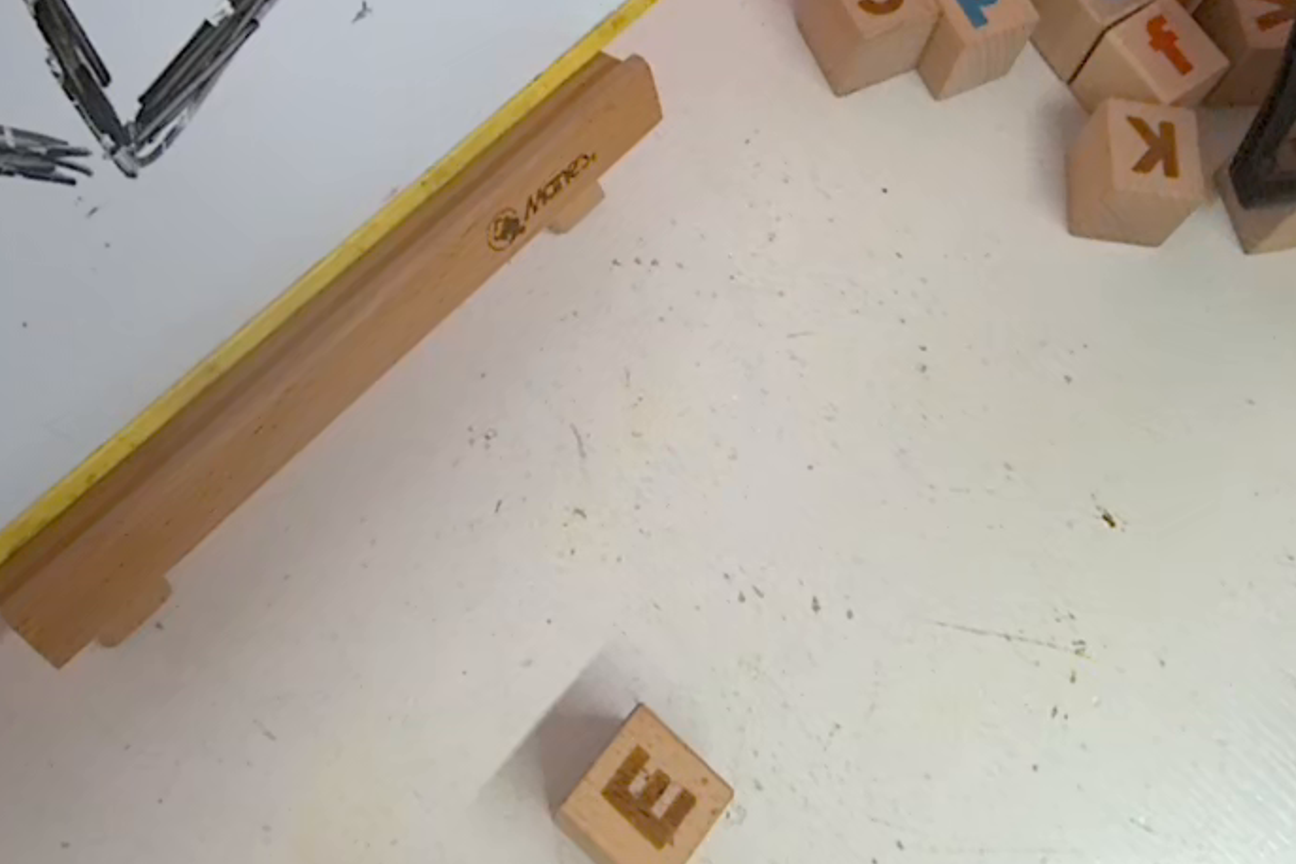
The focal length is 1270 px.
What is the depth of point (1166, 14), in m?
0.395
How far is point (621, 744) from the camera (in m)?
0.294
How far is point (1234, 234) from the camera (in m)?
0.405
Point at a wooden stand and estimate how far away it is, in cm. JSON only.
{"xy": [80, 589], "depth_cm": 26.2}
